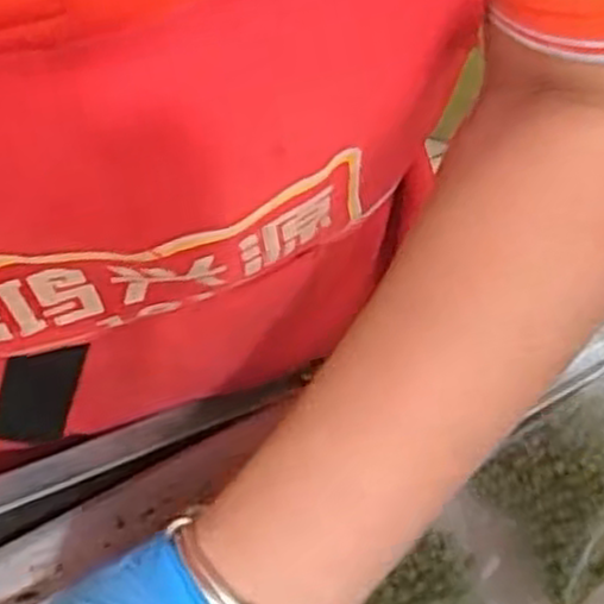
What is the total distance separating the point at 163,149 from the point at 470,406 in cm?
12.1

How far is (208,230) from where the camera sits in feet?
0.866

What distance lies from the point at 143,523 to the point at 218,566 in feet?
0.572

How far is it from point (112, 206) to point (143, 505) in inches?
9.92

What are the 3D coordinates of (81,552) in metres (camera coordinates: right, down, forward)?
(-0.102, 0.115, 0.448)

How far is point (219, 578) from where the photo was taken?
0.941 feet

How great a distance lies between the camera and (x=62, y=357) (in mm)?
409

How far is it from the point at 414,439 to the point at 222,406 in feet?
0.771

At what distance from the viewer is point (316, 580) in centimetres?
27.9

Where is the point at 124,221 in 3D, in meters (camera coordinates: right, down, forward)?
(-0.048, -0.023, 0.246)

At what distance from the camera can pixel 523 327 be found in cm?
26.6

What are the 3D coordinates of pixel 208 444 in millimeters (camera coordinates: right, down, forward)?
(-46, 70, 472)

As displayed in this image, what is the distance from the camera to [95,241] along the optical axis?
10.02 inches

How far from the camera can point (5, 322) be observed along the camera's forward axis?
0.965 ft

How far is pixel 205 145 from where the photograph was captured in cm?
22.5

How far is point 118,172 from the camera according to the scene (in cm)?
22.6

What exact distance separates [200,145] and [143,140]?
0.58 inches

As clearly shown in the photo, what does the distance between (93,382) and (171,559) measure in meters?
0.151
